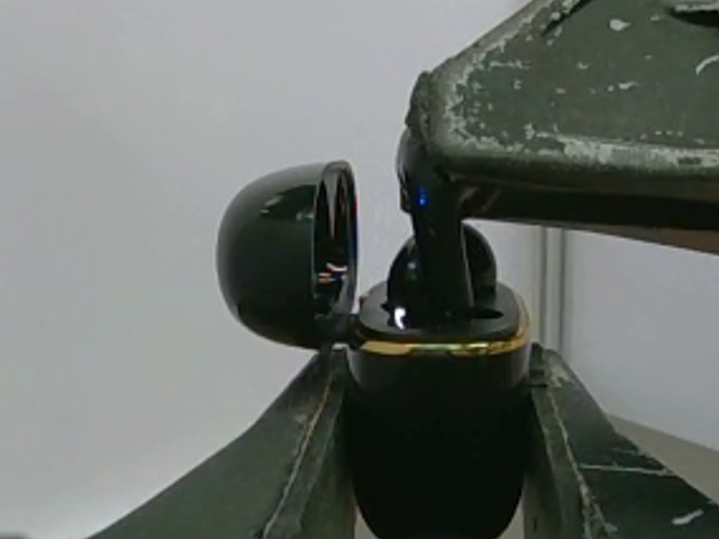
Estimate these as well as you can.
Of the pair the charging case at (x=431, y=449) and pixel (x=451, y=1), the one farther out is pixel (x=451, y=1).
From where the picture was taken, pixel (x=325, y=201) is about 11.8 centimetres away.
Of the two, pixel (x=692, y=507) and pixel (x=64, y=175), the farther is pixel (x=64, y=175).
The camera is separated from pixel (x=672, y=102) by 12.0 centimetres.
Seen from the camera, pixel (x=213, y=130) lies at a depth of 80.0 centimetres.
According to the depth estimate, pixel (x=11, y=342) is 73.0 centimetres from the camera.
